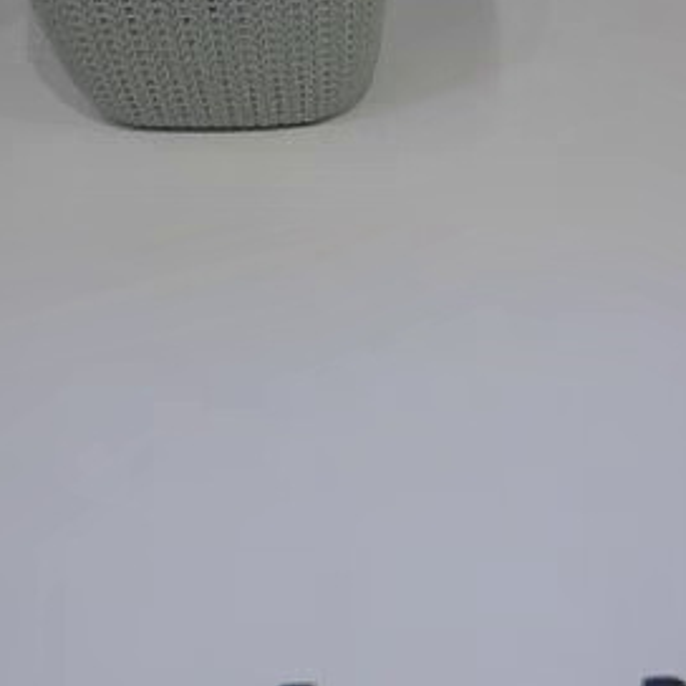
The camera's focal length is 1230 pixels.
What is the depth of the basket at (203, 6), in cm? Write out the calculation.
Physical size ≈ 13.7 cm
Edges: (36, 16), (382, 16)
Size in the image = 382 − 36 = 346 px
Distance = focal length × physical size ÷ size in the image = 1230 × 13.7 ÷ 346 = 48.7 cm
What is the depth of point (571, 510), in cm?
41.3
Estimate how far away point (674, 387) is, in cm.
44.8
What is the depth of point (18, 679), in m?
0.37
